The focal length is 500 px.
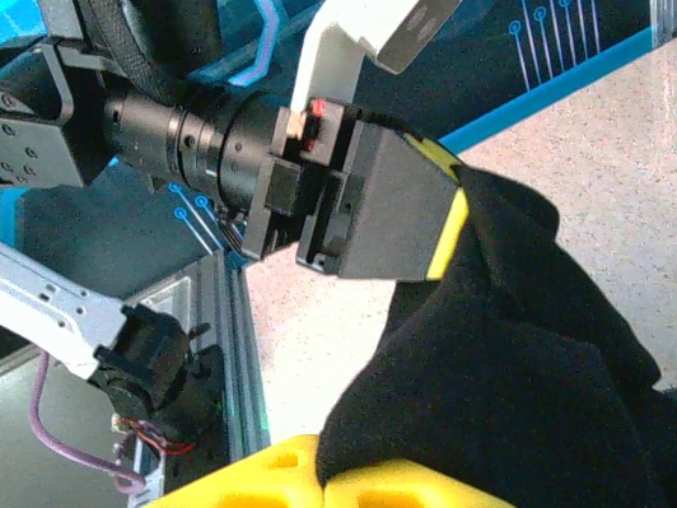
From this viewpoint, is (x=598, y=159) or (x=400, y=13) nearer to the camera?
(x=400, y=13)

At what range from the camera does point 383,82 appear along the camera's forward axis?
0.699 metres

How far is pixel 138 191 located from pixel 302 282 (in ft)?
0.903

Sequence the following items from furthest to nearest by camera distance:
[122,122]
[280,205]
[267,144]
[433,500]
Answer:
[122,122] > [267,144] > [280,205] > [433,500]

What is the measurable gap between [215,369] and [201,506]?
0.525 m

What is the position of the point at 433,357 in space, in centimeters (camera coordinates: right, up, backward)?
(1.7, -1.9, -9.0)

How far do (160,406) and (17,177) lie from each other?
0.270 meters

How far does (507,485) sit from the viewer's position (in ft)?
0.278

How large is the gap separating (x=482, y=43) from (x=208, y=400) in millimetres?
585

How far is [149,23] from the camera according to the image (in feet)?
0.632

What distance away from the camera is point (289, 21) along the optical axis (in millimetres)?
632

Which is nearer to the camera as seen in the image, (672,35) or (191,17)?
(191,17)

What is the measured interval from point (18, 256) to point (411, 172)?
1.248ft

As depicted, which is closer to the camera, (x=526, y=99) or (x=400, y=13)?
(x=400, y=13)

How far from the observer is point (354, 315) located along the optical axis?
54.7 centimetres

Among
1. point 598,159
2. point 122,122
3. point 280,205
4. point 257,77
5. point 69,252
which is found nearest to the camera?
point 280,205

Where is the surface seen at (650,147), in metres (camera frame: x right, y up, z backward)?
(0.333, 0.114, -0.547)

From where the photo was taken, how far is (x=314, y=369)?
51.1 centimetres

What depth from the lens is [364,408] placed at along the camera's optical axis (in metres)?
0.076

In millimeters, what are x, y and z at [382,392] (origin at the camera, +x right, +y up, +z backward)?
(7, -22, -79)

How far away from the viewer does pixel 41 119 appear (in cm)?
22.3

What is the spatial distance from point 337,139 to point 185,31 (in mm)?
78

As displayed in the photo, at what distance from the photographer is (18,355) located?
0.812m
